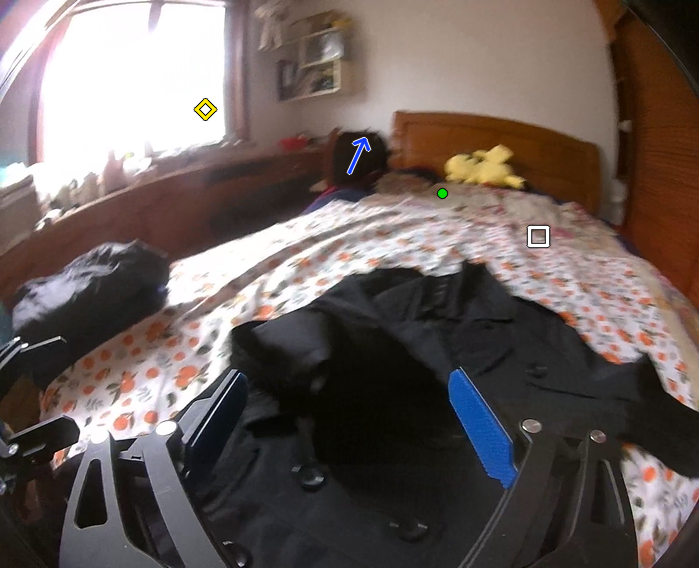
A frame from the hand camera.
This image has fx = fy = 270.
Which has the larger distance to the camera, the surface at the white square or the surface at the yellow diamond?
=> The surface at the yellow diamond.
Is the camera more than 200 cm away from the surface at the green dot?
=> No.
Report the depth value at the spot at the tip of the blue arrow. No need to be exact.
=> Around 130 cm.
